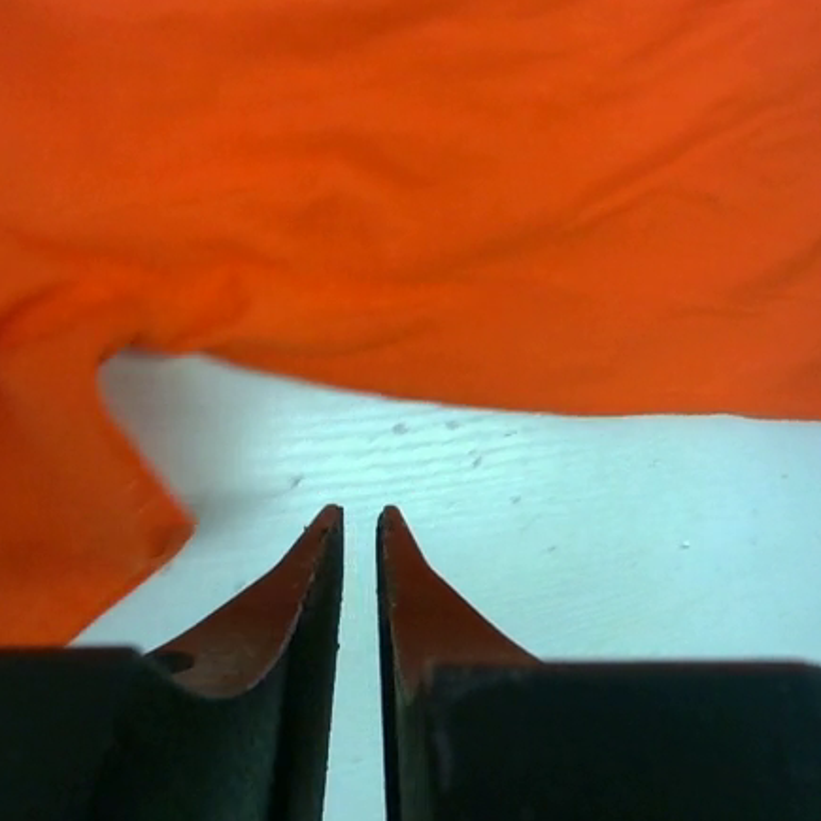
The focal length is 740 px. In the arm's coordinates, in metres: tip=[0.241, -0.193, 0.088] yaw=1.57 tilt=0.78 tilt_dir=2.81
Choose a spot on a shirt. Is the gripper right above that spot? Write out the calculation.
Shirt: pixel (401, 189)
Where the gripper would land: (284, 494)
Gap right in the image ≈ 0.034 m
Gap up in the image ≈ 0.090 m
Image right, in the arm's axes = (cos(yaw), sin(yaw)) = (cos(1.57), sin(1.57)) = (0.001, 1.000)
Image up, in the arm's axes = (-sin(yaw), cos(yaw)) = (-1.000, 0.001)
Move = gap right * image right + gap up * image up = 0.034 * (0.001, 1.000) + 0.090 * (-1.000, 0.001) = (-0.090, 0.034) m
Goal = tip + move = (0.241, -0.193) + (-0.090, 0.034) = (0.151, -0.159) m
Distance to move = sqrt((-0.090)^2 + 0.034^2) = 0.096 m
Lined up (within 0.02 m)? 0.096 >= 0.02, so no
